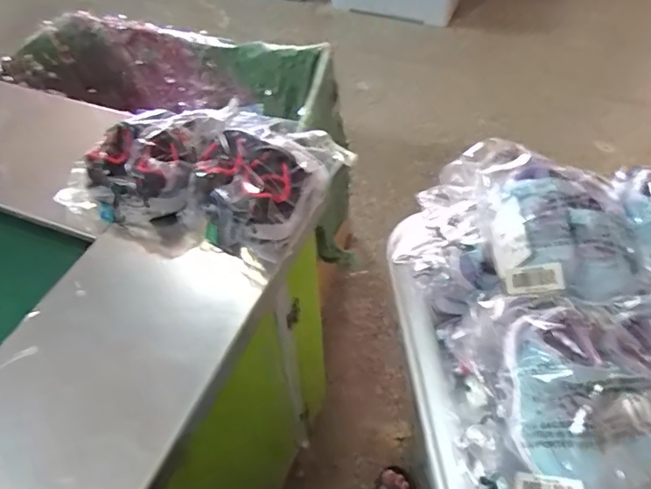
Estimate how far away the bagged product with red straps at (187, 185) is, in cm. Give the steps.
Edges: (54, 198), (355, 155)
Physical size ~ 41.8 cm
Size in pixels = sqrt((355 - 54)**2 + (198 - 155)**2) = 304 px
Focal length ~ 530 px
Distance from the camera = focal length * physical size / size in pixels = 530 * 41.8 / 304 = 72.9 cm
